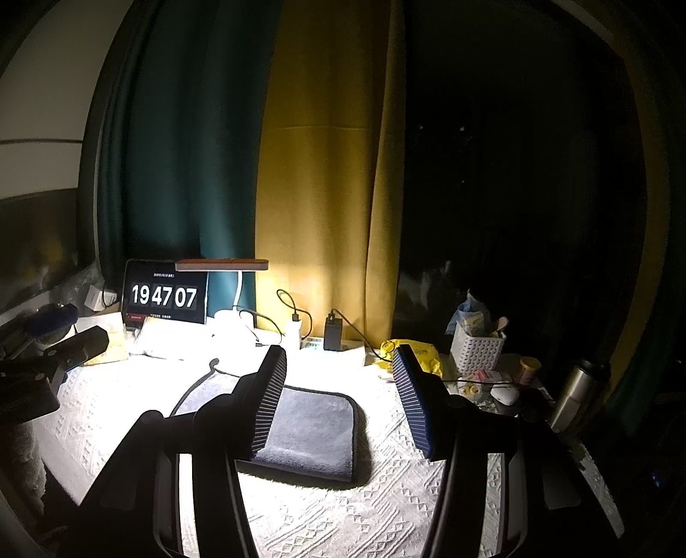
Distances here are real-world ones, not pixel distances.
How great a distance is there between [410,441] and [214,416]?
0.402 m

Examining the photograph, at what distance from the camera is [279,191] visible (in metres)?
0.526

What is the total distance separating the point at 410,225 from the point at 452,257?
0.412 feet

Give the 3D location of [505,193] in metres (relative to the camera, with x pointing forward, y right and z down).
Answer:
(0.511, 0.392, -0.205)

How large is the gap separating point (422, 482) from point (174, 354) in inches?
20.56

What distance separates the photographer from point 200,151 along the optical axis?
510 mm

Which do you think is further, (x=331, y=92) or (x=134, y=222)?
(x=134, y=222)

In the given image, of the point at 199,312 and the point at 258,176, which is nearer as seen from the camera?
the point at 258,176

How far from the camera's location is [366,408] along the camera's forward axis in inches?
17.36

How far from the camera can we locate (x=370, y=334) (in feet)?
2.063

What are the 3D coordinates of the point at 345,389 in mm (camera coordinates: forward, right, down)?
(492, 12, 215)

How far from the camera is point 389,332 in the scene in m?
0.627

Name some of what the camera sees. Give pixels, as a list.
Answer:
- steel flask (576, 394)

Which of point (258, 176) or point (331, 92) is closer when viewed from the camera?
point (331, 92)

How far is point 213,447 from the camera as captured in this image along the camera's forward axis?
0.178 ft

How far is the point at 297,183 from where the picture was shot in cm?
51.2

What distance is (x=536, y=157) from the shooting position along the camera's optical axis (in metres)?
0.473

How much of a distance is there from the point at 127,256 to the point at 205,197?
0.354 meters
